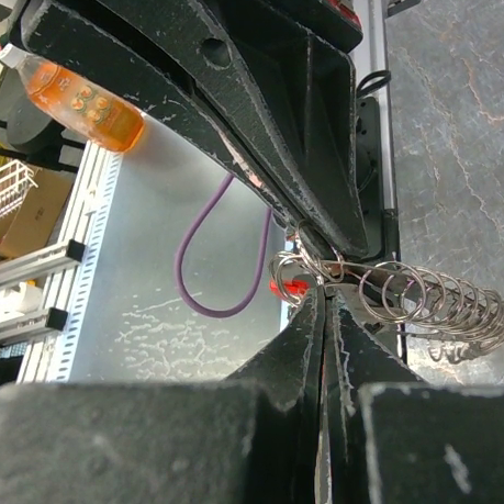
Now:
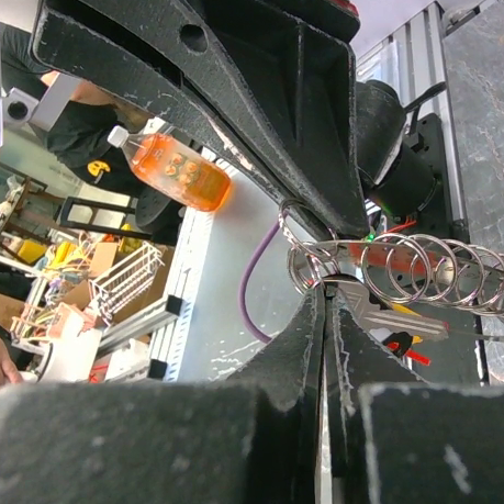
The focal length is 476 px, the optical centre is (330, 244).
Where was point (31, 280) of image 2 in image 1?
out of view
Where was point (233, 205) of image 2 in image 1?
[146, 149]
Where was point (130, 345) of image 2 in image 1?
[19, 288]
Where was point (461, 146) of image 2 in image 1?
[397, 136]
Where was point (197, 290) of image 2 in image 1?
[102, 236]
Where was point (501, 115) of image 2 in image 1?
[436, 113]
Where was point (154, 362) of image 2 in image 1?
[53, 311]
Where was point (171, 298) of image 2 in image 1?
[72, 242]
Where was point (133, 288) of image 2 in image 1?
out of view
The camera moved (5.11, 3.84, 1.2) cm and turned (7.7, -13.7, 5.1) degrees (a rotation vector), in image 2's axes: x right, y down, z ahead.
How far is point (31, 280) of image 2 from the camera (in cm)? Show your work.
Same point in image 1: out of view, so can't triangulate
Depth: about 354.5 cm
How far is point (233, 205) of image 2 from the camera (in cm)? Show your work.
Same point in image 1: (146, 149)
Lens distortion: small
With the camera's turn undone = (146, 149) rotated by (-7.7, 13.7, -5.1) degrees = (265, 229)
Parallax in x = 265 - 233 = 32 px
Pixels from centre = 265 - 330 = -65 px
Depth = (focal length * move right - pixels from centre * move ahead) / parallax = (476 * 5.11 - (-65) * 1.2) / 32 = (2432.36 - (-78)) / 32 = 2510.36 / 32 = 78.4 cm
